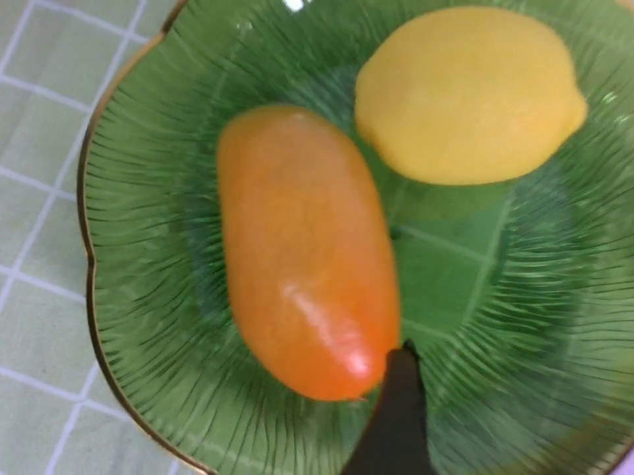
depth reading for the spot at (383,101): 22.1 centimeters
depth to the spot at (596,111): 25.4 centimeters
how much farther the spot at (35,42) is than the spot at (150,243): 3.9 centimeters
